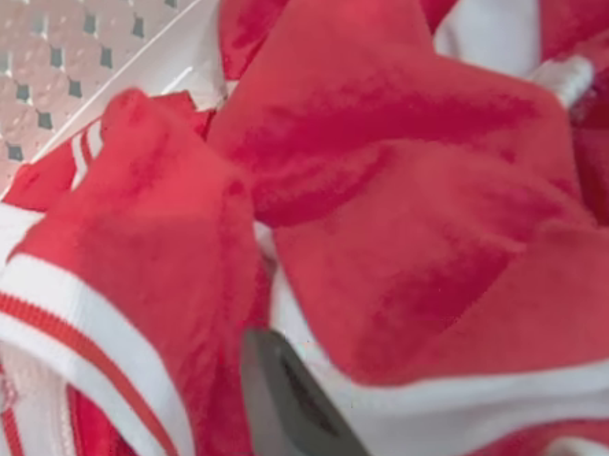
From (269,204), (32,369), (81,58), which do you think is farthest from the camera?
(81,58)

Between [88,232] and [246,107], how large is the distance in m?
0.049

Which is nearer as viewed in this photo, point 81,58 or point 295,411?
point 295,411

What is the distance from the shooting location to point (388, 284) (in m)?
0.132

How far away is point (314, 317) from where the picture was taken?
0.427 ft

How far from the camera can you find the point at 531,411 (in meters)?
0.121

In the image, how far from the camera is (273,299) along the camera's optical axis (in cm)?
13.0

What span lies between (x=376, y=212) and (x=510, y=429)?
4.5 cm

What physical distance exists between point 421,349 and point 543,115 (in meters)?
0.054

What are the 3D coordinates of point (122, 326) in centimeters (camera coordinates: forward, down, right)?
(12.1, 1.8, -3.2)

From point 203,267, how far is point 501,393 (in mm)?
53

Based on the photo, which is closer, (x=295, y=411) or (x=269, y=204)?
(x=295, y=411)

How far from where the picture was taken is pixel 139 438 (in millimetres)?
118

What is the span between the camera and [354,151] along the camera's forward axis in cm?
15.2

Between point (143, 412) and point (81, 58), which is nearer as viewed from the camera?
point (143, 412)

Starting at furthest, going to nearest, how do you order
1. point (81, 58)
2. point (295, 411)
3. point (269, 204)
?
point (81, 58), point (269, 204), point (295, 411)

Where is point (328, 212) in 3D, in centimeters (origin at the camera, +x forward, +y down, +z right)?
(14.5, -0.3, 0.4)

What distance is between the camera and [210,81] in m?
0.201

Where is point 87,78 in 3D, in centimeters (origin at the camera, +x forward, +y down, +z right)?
(17.7, -4.1, -5.6)

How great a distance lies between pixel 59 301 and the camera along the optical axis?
0.117 metres

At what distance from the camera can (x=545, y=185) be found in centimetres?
14.2

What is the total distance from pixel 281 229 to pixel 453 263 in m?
0.031

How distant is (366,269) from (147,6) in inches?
3.70
